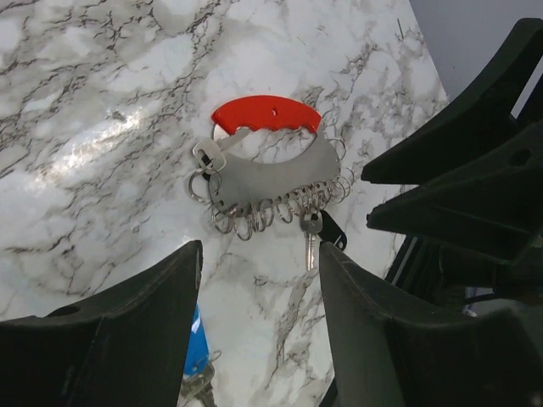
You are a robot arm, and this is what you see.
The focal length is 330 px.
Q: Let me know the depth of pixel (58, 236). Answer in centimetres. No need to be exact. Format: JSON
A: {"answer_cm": 17}
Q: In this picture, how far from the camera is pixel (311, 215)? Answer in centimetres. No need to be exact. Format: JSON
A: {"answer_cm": 30}
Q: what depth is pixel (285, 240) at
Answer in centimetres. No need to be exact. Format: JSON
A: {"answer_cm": 28}
